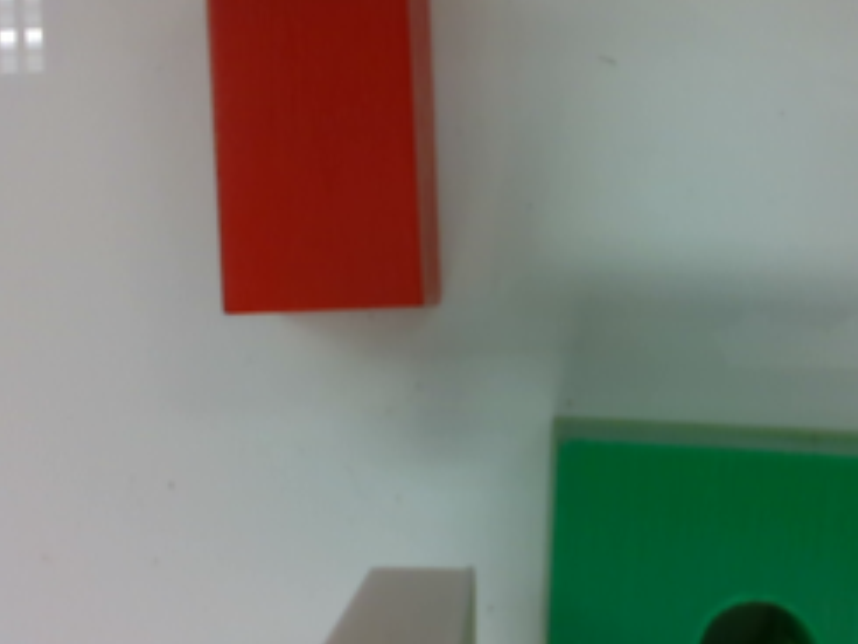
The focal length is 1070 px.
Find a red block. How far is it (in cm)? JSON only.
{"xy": [323, 96], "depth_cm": 15.0}
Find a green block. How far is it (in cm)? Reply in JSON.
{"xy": [761, 586], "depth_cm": 15.4}
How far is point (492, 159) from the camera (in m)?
0.179
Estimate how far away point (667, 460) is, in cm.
15.4
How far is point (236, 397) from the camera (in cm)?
18.1
